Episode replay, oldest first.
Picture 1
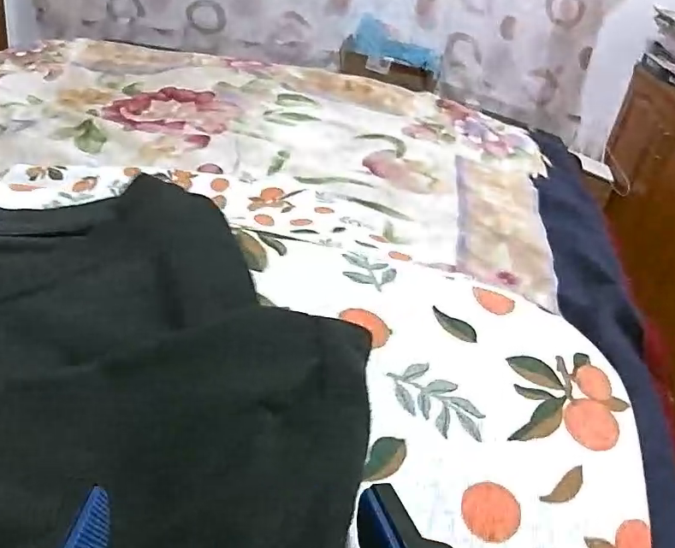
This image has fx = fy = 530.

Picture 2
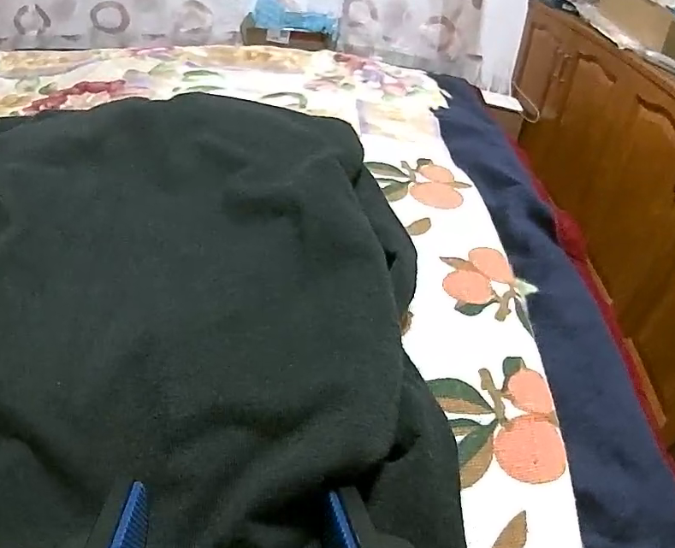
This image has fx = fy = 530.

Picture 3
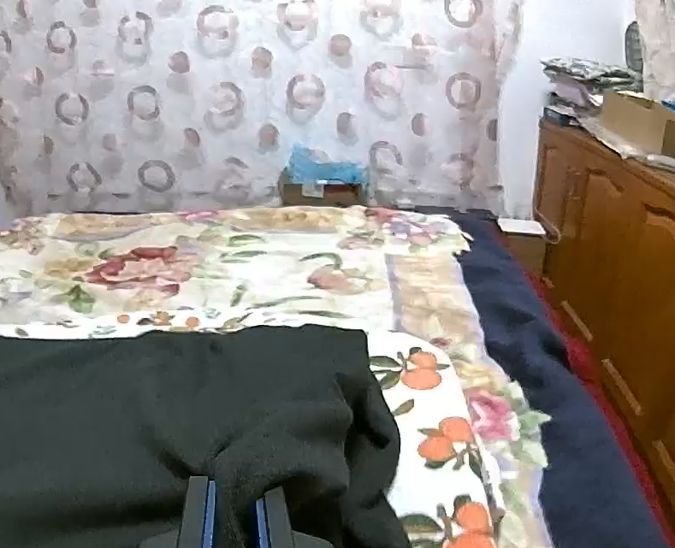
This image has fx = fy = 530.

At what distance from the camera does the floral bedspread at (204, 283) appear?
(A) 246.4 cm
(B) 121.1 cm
B
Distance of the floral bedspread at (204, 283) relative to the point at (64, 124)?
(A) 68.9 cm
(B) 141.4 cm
B
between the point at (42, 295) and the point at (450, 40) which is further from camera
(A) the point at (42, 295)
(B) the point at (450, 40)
B
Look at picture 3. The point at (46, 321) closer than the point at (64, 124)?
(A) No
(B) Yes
B
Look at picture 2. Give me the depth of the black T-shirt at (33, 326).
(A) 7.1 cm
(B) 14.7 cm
B
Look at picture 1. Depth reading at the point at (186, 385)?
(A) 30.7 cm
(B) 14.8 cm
B
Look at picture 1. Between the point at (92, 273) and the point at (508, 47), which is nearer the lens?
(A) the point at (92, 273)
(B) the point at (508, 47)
A
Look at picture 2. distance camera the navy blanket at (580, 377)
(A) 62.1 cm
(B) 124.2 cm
A
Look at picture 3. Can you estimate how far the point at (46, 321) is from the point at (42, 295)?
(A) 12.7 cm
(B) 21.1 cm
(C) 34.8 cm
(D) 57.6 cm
A
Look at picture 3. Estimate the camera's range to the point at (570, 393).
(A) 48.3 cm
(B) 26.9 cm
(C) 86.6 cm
C
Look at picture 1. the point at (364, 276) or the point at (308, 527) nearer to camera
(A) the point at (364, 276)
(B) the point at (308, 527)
B
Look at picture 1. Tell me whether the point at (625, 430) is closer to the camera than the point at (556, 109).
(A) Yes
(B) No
A
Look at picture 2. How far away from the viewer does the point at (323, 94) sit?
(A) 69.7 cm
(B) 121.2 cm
B
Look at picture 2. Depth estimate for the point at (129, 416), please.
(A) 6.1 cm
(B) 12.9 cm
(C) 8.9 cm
B
